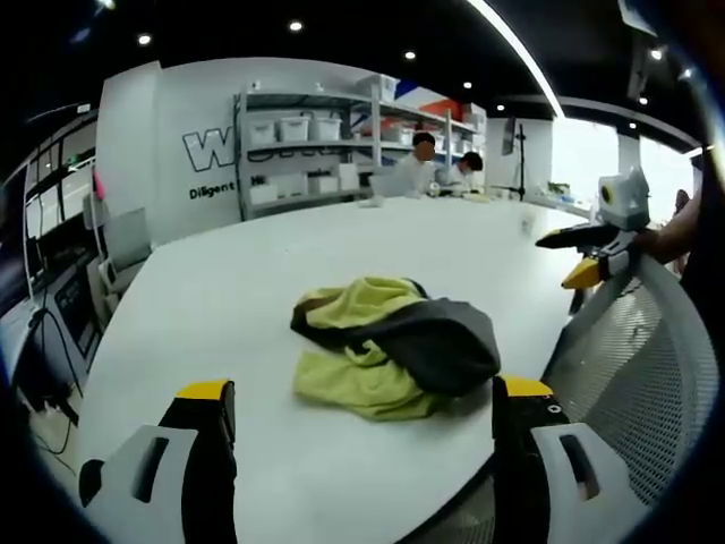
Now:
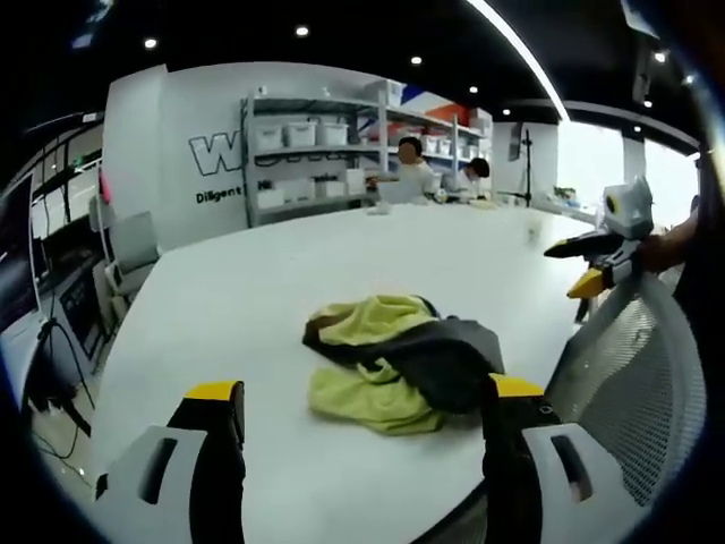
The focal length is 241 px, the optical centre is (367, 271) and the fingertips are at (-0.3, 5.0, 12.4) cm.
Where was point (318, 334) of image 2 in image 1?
[306, 317]
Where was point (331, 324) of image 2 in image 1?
[318, 307]
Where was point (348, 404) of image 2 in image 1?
[334, 387]
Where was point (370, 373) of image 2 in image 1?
[358, 356]
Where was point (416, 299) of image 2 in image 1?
[406, 282]
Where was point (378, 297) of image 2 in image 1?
[366, 279]
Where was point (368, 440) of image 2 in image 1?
[356, 426]
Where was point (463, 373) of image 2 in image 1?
[455, 354]
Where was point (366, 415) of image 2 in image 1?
[353, 399]
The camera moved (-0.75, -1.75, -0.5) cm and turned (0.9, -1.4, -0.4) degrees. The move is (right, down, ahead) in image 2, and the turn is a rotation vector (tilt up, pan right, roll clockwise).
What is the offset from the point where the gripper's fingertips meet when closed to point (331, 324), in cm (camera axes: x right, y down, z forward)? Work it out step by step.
In image 1: (318, 307)
Lens distortion: small
With the camera's turn undone = (318, 307) rotated by (-0.9, 1.4, 0.4) degrees = (324, 310)
Parallax in y = 310 - 324 = -14 px
Pixels from centre = 310 - 271 = 39 px
Depth = (focal length × move down - pixels from centre × move ahead) / parallax = (241 × (-1.75) - 39 × (-0.5)) / (-14) = (-421.75 - (-19.5)) / (-14) = -402.25 / (-14) = 28.7 cm
Right of the camera ≈ -4.4 cm
Down from the camera ≈ 6.5 cm
Offset = (right, down, depth) - fingertips = (-4.4, 6.5, 28.7) - (-0.3, 5.0, 12.4) = (-4.1, 1.5, 16.3) cm
Between the fingers? no
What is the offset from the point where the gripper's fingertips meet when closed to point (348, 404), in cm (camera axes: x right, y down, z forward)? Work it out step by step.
In image 1: (334, 387)
Lens distortion: too large to triangulate
Depth by eye ≈ 21.4 cm
Right of the camera ≈ -1.9 cm
Down from the camera ≈ 13.2 cm
Offset = (right, down, depth) - fingertips = (-1.9, 13.2, 21.4) - (-0.3, 5.0, 12.4) = (-1.6, 8.2, 9.0) cm
Between the fingers? no
